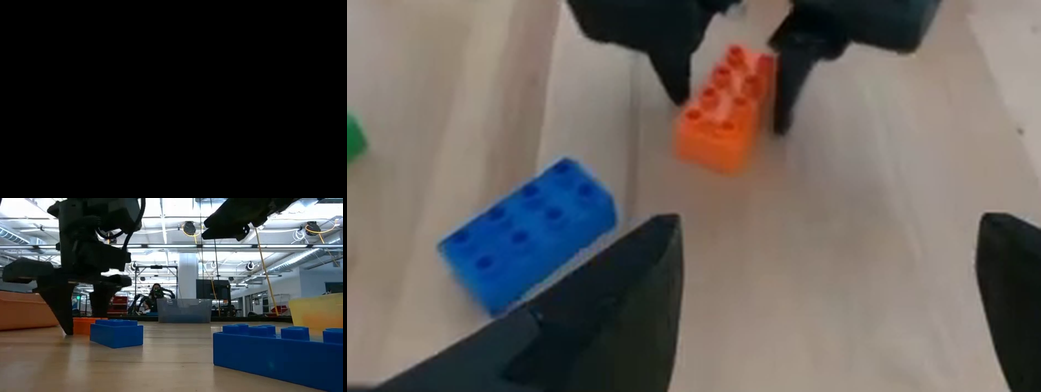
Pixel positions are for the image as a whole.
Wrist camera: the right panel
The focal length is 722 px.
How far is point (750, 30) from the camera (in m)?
0.402
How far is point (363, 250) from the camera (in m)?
0.297
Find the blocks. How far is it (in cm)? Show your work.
Pixel: (728, 111)
Edge pixels: (700, 164), (758, 48)
Apparent size = √((758 − 700)² + (164 − 48)²) = 130 px
Real size ≈ 6.3 cm
Depth = focal length × real size ÷ apparent size = 722 × 6.3 ÷ 130 = 35.0 cm
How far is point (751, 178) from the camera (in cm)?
33.0
